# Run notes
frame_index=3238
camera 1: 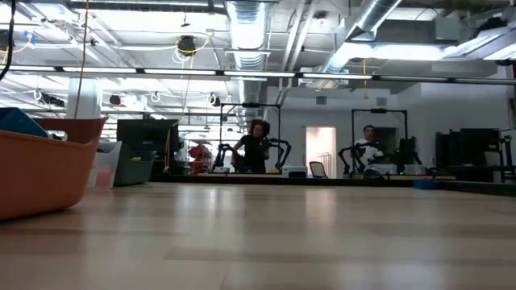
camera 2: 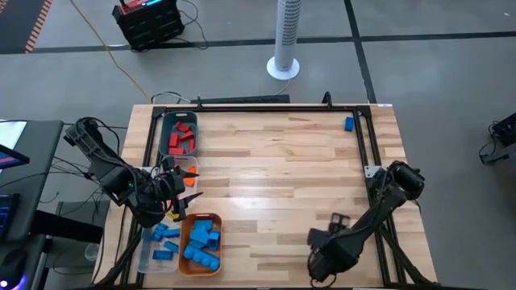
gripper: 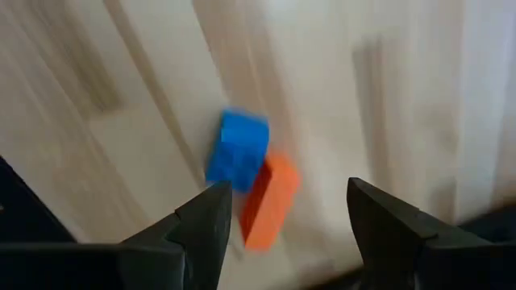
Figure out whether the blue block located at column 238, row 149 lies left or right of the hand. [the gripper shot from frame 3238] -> left
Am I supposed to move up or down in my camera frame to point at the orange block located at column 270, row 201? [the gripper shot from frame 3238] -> down
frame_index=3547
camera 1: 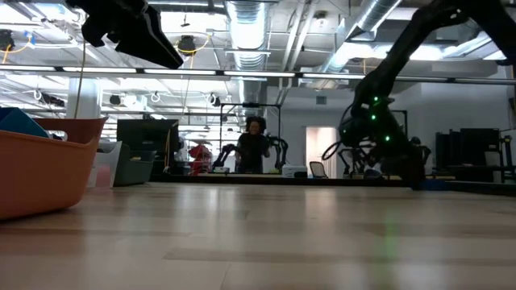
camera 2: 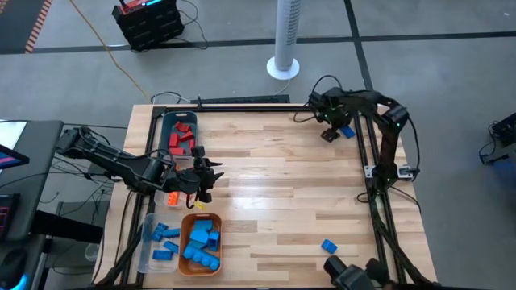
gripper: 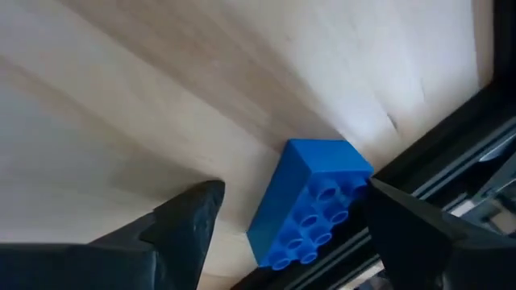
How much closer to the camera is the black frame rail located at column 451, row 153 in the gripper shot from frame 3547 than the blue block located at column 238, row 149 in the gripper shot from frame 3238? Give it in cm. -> 3 cm
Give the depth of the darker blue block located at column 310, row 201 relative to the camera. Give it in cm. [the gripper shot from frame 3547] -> 10 cm
